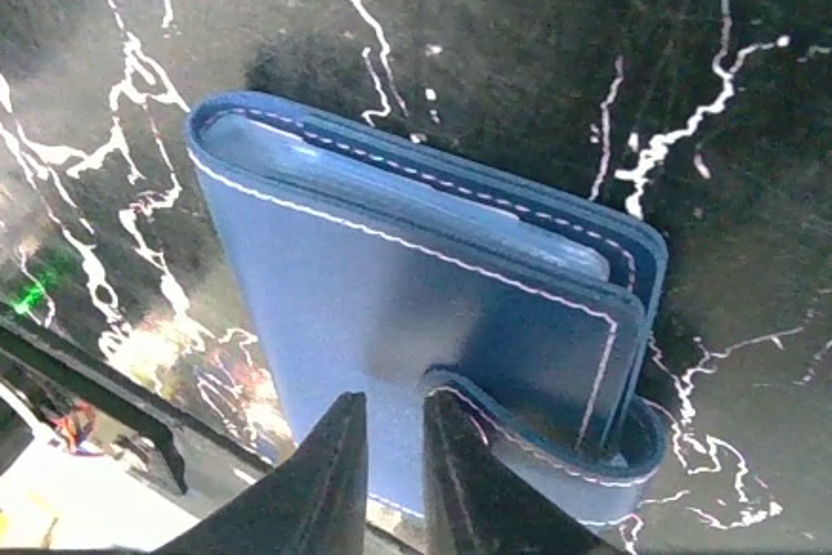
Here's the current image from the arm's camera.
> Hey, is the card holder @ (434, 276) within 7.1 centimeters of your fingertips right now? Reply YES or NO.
YES.
